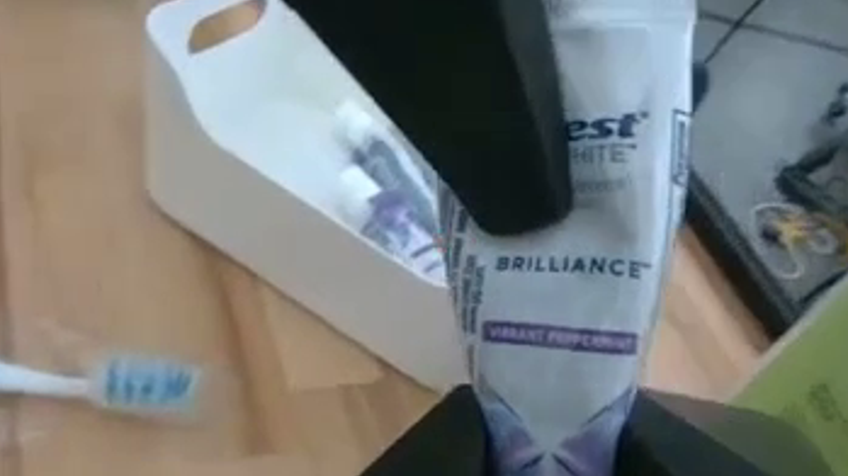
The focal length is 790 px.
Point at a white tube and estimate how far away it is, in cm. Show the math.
Pixel: (557, 287)
Edges: (457, 314), (647, 345)
Span in pixels = sqrt((647 - 457)**2 + (345 - 314)**2) = 193 px
Actual span ~ 2.2 cm
Distance = focal length * actual span / span in pixels = 790 * 2.2 / 193 = 9.0 cm
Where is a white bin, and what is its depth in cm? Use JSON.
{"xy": [256, 69], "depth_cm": 38.8}
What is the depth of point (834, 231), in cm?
246.5
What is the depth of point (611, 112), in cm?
9.0
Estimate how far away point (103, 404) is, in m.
0.268
